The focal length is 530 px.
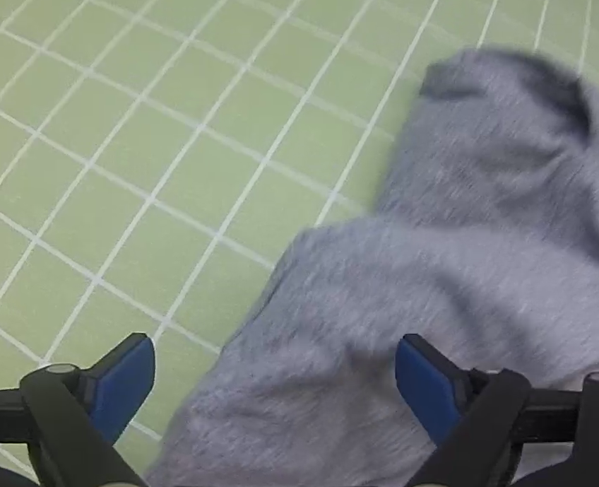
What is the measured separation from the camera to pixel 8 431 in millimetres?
84

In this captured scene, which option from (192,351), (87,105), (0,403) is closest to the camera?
(0,403)

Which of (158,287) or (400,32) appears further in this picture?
(400,32)

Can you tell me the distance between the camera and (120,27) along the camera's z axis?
0.913 ft

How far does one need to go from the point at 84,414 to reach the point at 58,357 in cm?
15.7

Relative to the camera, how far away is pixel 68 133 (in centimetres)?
25.3

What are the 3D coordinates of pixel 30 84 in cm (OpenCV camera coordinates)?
(-15.0, -8.8, 25.9)

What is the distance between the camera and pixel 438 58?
0.996 ft

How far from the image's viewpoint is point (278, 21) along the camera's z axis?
0.968 feet

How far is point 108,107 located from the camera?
0.261 m

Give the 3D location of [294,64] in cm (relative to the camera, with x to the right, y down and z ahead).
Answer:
(-0.2, -10.0, 28.6)

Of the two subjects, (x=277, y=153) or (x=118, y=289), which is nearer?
(x=118, y=289)

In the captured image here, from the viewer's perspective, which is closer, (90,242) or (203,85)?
(90,242)

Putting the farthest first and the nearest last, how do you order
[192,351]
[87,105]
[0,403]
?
[87,105] → [192,351] → [0,403]

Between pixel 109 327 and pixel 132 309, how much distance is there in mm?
13

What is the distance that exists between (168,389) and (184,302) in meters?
0.040

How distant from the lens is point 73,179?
246 mm

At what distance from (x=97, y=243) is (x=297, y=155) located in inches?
4.28

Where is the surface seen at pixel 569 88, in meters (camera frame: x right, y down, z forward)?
(0.153, -0.085, 0.261)

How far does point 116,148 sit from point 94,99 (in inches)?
1.35

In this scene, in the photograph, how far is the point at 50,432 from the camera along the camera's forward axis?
7.4cm

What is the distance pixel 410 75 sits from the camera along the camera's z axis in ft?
0.970

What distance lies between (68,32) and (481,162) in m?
0.239
